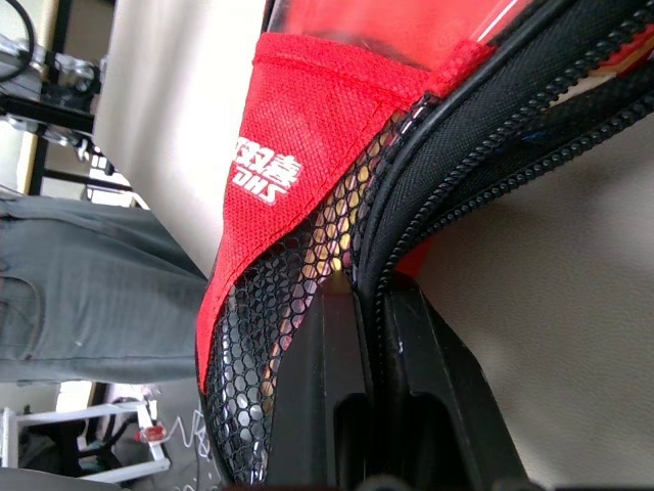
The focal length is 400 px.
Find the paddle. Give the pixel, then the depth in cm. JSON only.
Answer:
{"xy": [324, 247], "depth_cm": 10.3}

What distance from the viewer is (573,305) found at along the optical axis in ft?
0.33

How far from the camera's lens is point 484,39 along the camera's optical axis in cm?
6.8

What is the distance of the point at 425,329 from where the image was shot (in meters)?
0.07

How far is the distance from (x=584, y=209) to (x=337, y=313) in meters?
0.07

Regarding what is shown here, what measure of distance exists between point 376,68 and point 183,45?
313mm

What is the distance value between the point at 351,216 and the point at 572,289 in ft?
0.19

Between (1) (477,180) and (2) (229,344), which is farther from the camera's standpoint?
(2) (229,344)

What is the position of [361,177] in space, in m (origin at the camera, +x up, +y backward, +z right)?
(0.016, -0.093, 0.009)

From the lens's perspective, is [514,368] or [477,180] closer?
[477,180]

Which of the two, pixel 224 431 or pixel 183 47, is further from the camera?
pixel 183 47

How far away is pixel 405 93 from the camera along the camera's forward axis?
0.09 meters

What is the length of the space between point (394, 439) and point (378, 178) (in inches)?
1.93

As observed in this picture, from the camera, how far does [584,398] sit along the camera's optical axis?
9.6cm

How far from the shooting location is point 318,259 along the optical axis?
10.4 cm

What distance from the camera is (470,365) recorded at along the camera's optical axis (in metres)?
0.07

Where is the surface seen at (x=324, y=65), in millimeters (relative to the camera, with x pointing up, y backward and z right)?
(53, -118, 1)

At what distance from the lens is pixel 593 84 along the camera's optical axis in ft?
0.21
